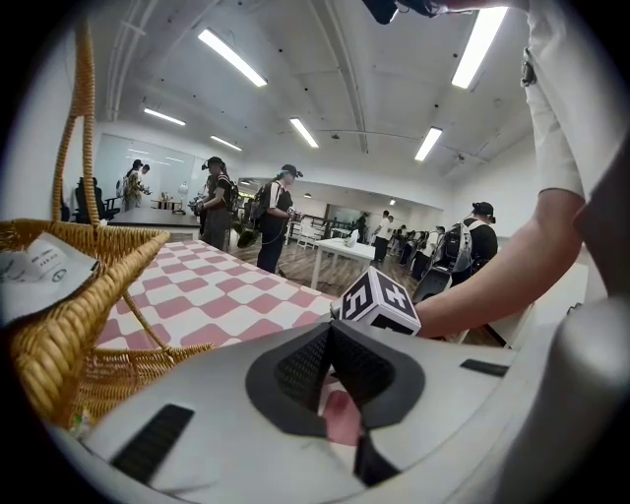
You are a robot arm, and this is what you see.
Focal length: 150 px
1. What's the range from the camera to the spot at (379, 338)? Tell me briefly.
The spot at (379, 338) is at a depth of 7.3 cm.
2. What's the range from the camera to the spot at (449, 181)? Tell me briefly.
The spot at (449, 181) is at a depth of 349.7 cm.
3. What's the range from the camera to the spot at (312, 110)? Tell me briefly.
The spot at (312, 110) is at a depth of 281.1 cm.
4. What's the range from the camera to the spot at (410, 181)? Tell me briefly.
The spot at (410, 181) is at a depth of 386.8 cm.
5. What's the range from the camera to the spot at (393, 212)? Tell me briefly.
The spot at (393, 212) is at a depth of 455.0 cm.
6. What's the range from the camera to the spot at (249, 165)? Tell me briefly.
The spot at (249, 165) is at a depth of 494.2 cm.
